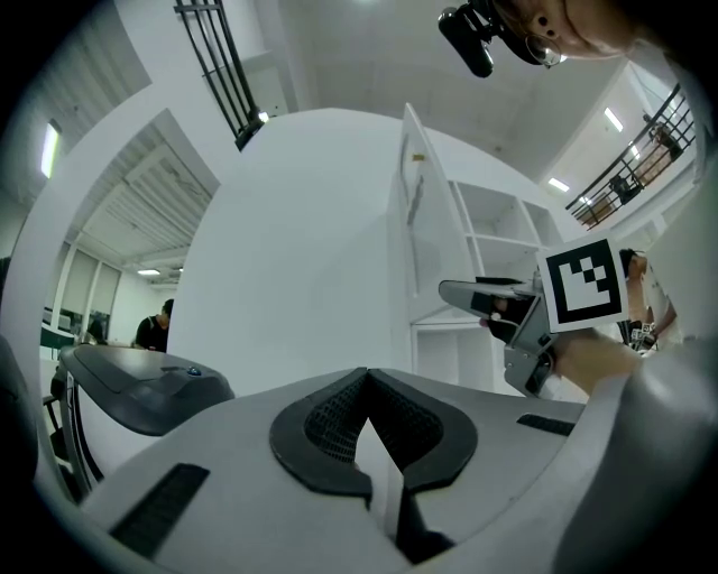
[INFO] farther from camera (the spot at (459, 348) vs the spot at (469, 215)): the spot at (469, 215)
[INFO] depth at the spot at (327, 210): 88.2cm
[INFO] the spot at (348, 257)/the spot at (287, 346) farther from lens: the spot at (348, 257)
